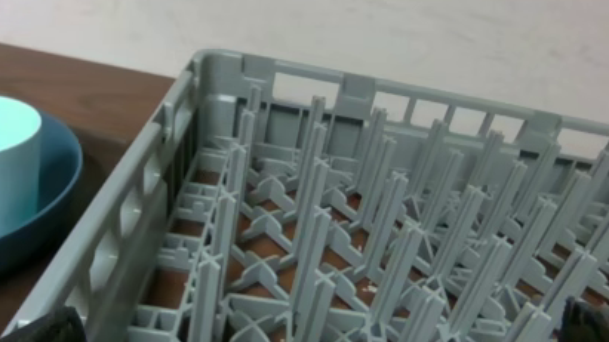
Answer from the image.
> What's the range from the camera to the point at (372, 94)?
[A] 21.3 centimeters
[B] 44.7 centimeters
B
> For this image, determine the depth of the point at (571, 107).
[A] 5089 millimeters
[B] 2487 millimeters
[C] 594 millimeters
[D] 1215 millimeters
C
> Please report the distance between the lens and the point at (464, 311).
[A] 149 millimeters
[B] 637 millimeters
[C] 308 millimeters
C
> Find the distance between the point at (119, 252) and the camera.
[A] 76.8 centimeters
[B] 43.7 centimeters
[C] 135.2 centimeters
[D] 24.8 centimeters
D
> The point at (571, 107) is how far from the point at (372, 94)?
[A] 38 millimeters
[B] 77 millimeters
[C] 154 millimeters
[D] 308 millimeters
D
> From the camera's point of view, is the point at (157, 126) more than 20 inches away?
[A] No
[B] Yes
A
